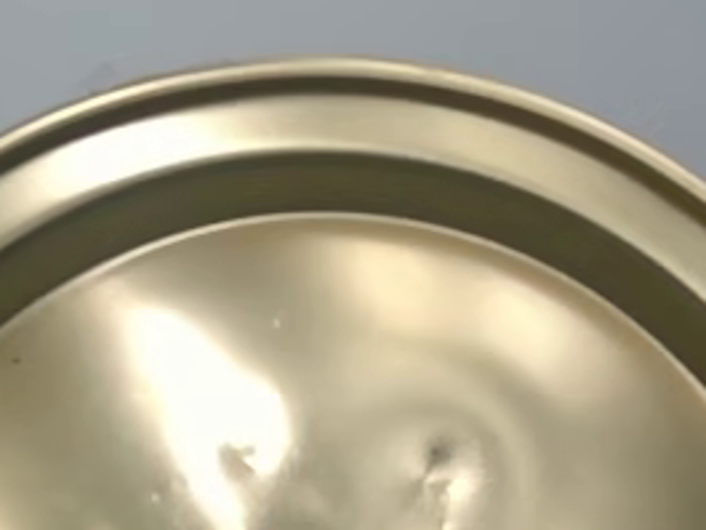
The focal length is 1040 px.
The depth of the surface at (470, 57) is 0.326m.
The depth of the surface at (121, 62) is 0.328m.
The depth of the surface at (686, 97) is 0.322m.
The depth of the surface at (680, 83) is 0.322m.
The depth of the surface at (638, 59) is 0.322m.
